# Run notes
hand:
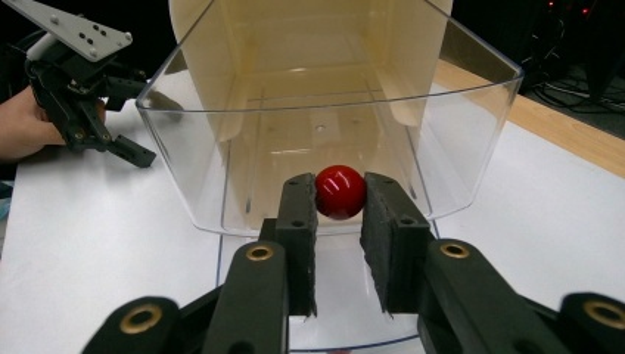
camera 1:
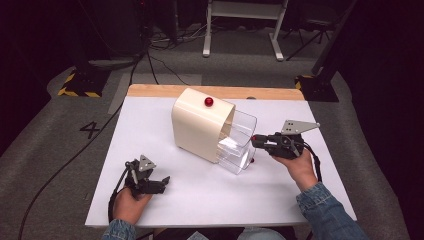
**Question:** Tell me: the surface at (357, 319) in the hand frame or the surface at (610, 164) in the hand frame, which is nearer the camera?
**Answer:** the surface at (357, 319) in the hand frame

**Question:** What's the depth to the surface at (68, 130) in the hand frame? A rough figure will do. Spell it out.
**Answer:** twenty-nine centimetres

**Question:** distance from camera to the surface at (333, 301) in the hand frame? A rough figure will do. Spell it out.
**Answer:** twenty-two centimetres

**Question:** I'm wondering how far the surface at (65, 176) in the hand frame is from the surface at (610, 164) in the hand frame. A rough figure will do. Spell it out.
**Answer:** fifty-seven centimetres

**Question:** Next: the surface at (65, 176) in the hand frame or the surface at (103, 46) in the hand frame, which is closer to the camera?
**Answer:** the surface at (103, 46) in the hand frame

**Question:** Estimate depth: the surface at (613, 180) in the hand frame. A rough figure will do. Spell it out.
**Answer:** twenty-nine centimetres

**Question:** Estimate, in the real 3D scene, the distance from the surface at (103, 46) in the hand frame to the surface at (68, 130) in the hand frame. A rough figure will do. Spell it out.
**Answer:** eight centimetres

